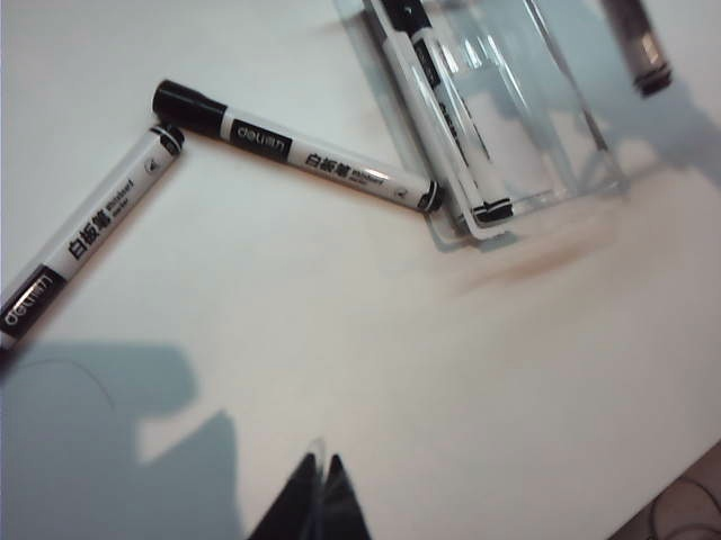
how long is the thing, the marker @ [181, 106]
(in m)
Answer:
0.145 m
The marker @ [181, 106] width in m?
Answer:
0.015 m
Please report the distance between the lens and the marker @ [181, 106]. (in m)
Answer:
0.235 m
